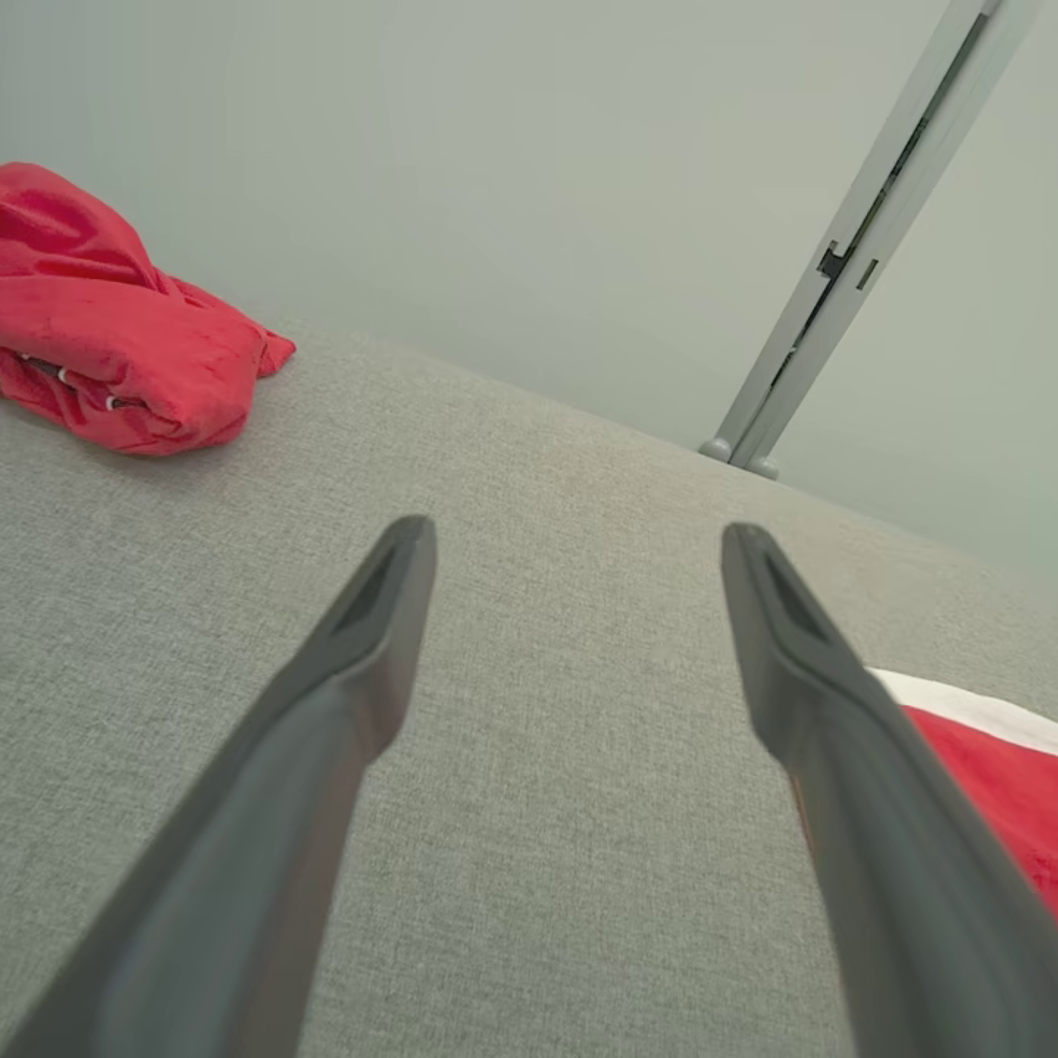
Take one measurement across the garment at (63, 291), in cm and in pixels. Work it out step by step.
Physical size ≈ 9.1 cm
Endpoints: (1, 387), (116, 213)
Apparent size = √((116 - 1)² + (387 - 213)²) = 209 px
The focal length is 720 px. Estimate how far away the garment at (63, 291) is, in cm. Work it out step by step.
Depth = focal length · physical size / apparent size = 720 · 9.1 / 209 = 31.3 cm
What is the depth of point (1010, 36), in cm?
65.5
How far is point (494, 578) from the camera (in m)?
0.319
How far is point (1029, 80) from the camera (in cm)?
67.0
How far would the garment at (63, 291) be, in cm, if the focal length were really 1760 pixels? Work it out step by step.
Depth = focal length · physical size / apparent size = 1760 · 9.1 / 209 = 76.6 cm
